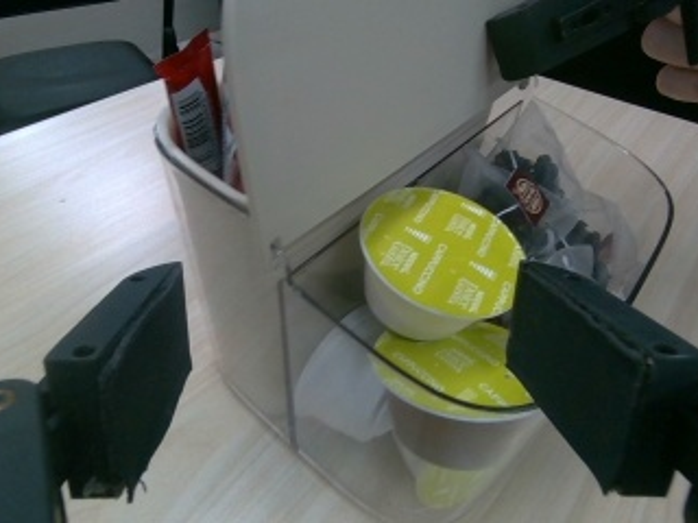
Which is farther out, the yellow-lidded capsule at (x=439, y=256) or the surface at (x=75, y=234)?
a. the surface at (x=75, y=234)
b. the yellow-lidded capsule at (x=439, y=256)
a.
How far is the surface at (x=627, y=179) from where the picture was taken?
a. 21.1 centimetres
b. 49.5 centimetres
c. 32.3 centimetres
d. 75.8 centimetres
a.
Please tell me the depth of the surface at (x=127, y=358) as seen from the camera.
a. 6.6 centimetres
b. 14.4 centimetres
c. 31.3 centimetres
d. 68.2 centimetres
a.
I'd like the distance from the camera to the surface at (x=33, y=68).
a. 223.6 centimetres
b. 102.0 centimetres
b.
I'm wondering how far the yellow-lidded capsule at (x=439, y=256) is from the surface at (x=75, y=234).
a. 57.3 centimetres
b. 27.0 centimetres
b.
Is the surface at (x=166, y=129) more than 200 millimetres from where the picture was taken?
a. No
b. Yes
a.
